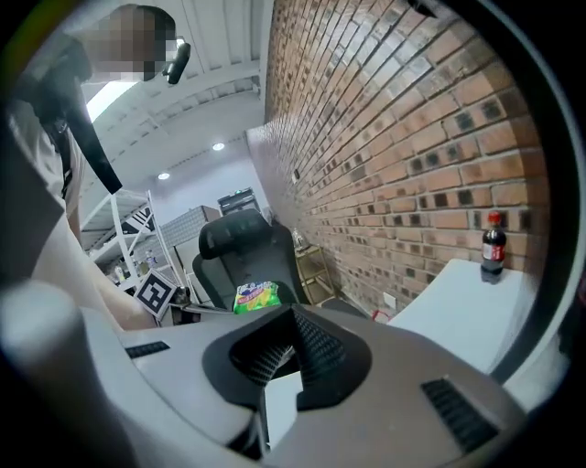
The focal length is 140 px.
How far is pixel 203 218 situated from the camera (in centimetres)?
224.6

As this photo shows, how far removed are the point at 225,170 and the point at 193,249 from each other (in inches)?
136.44

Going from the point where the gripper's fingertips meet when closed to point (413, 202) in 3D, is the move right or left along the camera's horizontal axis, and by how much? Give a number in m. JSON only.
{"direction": "right", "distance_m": 0.418}

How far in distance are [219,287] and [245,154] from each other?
5.259 metres

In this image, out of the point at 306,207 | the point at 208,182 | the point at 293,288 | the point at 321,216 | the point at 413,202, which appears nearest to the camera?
the point at 413,202

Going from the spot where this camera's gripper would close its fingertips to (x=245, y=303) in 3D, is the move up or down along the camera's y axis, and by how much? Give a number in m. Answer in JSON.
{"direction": "down", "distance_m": 0.088}

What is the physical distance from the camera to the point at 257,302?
0.845ft

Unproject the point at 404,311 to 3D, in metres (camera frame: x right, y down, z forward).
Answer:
(0.250, 0.174, 0.236)

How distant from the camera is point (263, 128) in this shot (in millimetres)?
1782

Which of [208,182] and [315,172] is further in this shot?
[208,182]

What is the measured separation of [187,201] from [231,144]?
261.8cm

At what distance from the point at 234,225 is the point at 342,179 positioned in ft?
1.993

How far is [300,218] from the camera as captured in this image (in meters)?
1.871

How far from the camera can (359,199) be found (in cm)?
65.2

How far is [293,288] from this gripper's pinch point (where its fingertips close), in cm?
58.5

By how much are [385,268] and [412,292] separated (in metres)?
0.182

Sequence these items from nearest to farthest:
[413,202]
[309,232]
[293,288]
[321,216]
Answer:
[413,202] < [293,288] < [321,216] < [309,232]

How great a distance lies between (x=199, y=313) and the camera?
19.5 cm

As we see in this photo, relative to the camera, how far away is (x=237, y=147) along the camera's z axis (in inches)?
174.85

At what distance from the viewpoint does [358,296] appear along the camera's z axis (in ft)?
3.408

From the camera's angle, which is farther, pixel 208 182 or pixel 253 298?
pixel 208 182

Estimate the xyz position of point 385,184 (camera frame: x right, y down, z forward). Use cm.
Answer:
(36.0, -19.5, 46.5)

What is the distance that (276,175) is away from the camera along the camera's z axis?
2186 mm

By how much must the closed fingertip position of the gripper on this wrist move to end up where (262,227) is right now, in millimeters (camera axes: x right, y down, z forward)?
(-130, -83, 509)

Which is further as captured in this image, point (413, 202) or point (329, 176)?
point (329, 176)

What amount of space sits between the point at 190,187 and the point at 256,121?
4038 mm

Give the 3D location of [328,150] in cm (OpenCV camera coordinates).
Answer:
(20.3, -47.7, 70.6)
